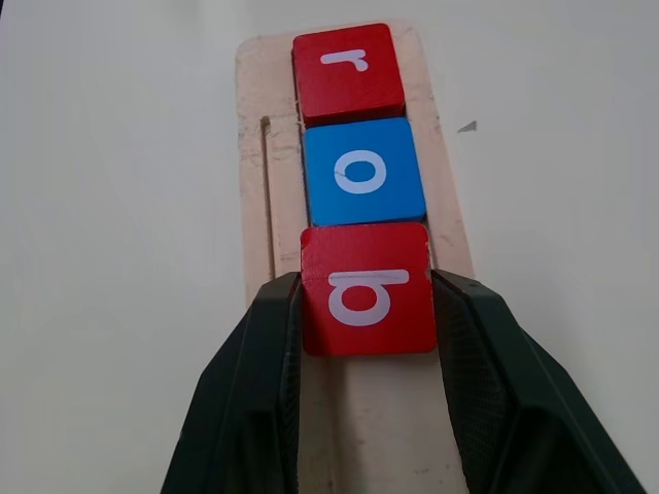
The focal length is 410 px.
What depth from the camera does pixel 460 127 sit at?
0.137 m

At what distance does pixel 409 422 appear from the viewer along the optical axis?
107 millimetres

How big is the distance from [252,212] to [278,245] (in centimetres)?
1.4

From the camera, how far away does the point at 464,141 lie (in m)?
0.135

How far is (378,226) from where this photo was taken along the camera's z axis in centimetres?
10.0

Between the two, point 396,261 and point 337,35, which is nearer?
point 396,261

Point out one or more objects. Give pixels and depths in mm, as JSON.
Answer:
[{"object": "wooden tray", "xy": [258, 175], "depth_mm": 133}]

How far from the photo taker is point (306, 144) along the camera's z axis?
12.4cm

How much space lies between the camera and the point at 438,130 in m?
0.131

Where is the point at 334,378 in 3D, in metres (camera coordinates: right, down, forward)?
(0.003, 0.035, 0.109)

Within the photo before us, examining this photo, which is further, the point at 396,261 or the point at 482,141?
the point at 482,141

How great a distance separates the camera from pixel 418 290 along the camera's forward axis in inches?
3.76

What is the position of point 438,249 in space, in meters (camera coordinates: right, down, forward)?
(0.034, 0.001, 0.121)

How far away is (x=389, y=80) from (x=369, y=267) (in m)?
0.065

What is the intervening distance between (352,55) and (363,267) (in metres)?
0.074

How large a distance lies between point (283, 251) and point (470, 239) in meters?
0.058

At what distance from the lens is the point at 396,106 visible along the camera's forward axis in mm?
125
